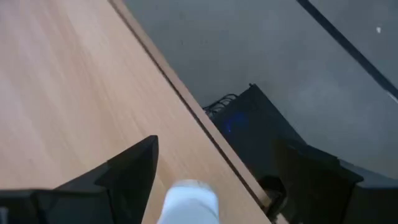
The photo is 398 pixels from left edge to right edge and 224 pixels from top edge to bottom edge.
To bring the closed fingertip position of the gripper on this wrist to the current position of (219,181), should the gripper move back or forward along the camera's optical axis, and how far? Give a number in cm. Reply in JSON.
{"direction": "forward", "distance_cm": 8.0}

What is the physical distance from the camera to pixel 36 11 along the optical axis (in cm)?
21.9

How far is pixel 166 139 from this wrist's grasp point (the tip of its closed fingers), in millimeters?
96

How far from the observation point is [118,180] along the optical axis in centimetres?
6.3

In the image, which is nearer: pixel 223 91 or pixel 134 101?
pixel 134 101

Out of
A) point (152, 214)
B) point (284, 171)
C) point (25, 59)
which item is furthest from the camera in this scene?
point (25, 59)

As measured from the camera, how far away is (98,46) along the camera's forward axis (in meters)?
0.212

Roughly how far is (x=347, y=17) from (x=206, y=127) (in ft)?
5.193

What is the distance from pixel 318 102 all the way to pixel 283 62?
1.008 ft

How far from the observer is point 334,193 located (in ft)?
0.216

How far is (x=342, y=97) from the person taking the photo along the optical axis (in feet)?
3.822

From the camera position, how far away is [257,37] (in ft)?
4.036

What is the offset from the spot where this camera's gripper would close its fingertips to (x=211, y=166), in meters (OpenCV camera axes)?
(0.001, 0.032, 0.084)

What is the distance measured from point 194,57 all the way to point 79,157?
104.5cm

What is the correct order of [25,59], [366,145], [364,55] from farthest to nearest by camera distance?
[364,55] → [366,145] → [25,59]

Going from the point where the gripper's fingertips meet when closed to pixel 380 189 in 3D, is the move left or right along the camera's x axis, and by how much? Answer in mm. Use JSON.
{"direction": "right", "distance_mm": 38}

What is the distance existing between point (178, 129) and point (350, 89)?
1347 mm

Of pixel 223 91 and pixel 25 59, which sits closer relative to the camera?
pixel 25 59

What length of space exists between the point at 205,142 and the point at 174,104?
0.049 meters

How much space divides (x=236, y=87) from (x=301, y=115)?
0.396 m

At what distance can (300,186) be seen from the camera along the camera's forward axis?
83 mm

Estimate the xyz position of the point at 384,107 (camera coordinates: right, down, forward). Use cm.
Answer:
(107.5, -3.3, 115.7)

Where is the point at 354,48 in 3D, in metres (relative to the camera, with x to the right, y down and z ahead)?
(0.968, -0.403, 1.244)

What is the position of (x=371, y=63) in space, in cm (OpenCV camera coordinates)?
(105.6, -30.5, 122.5)

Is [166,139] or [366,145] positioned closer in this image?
[166,139]

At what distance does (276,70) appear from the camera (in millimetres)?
1185

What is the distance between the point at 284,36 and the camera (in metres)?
1.244
